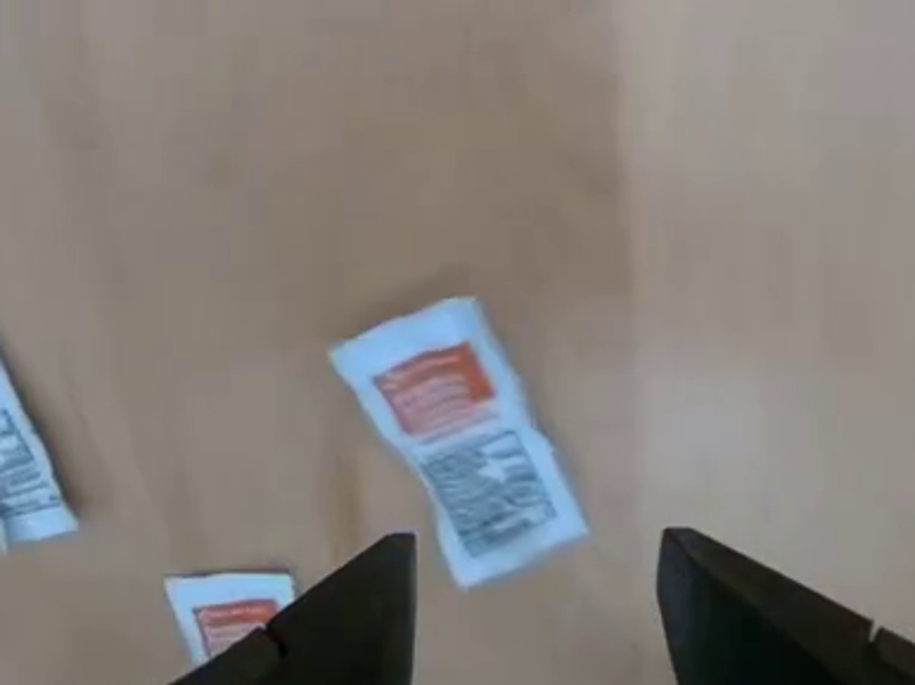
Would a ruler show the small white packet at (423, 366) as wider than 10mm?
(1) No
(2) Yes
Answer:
2
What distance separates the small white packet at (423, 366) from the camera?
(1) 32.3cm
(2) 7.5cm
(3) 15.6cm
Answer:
3
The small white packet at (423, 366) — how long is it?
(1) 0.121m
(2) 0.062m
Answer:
2
